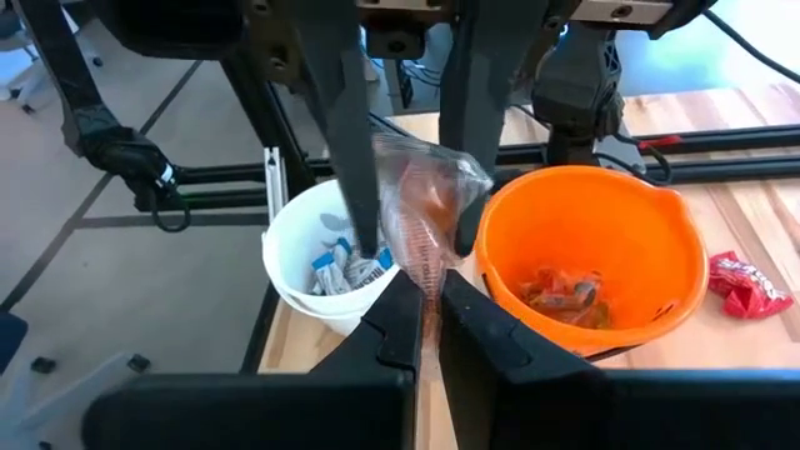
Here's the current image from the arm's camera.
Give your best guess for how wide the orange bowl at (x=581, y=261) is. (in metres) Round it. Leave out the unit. 0.16
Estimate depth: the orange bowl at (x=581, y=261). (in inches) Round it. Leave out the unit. 16
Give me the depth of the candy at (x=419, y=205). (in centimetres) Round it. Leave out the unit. 10
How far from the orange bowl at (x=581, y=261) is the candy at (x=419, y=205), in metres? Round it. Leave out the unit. 0.36
